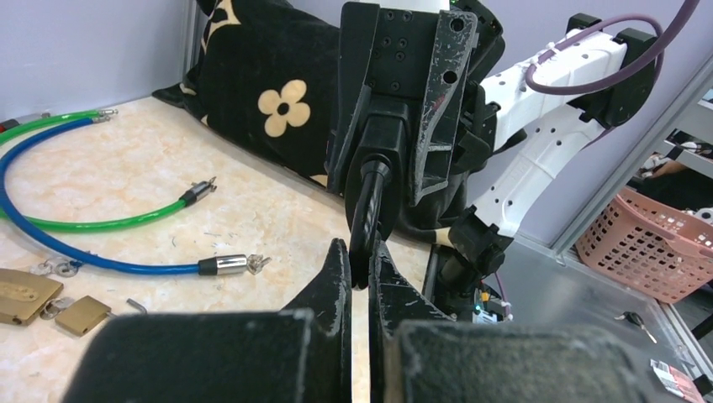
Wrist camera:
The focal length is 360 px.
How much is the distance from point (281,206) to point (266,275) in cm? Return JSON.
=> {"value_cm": 16.8}
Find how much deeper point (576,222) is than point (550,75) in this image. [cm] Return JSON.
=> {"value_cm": 44.6}
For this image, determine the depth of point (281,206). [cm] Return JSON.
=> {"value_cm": 65.6}
